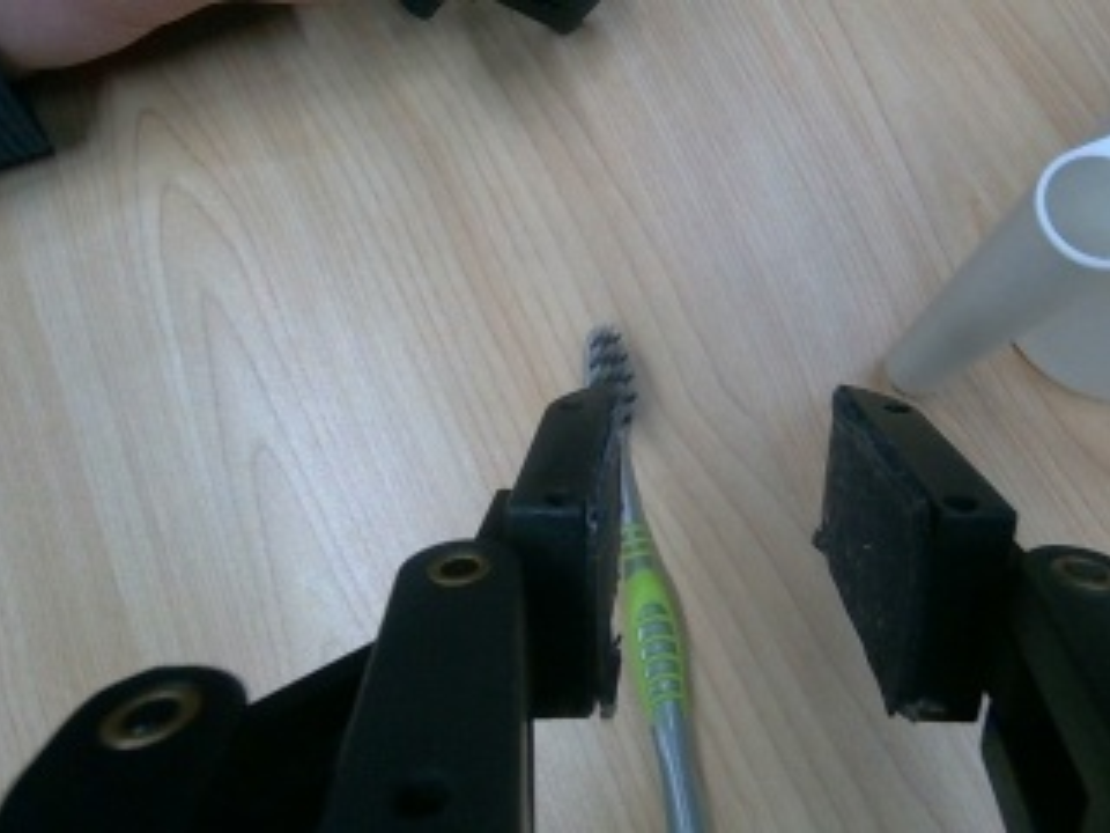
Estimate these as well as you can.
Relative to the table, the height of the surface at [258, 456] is 0 mm.
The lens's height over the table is 211 mm.
